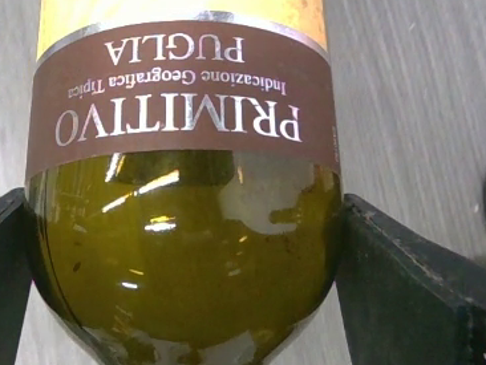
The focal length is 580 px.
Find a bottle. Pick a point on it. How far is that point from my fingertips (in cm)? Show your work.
Where the fingertips would meet: at (182, 205), depth ≈ 14.9 cm
Bottle: at (182, 174), depth ≈ 10.3 cm
Forward = object depth - fingertip depth = 10.3 - 14.9 = -4.6 cm
Right of the fingertips ≈ 0.1 cm
Down from the fingertips ≈ -1.1 cm
Distance = √(forward² + right² + down²) = √((-4.6)² + 0.1² + (-1.1)²) = 4.7 cm
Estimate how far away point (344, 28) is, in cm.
28.9
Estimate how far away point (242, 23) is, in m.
0.114
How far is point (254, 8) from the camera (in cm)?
11.6
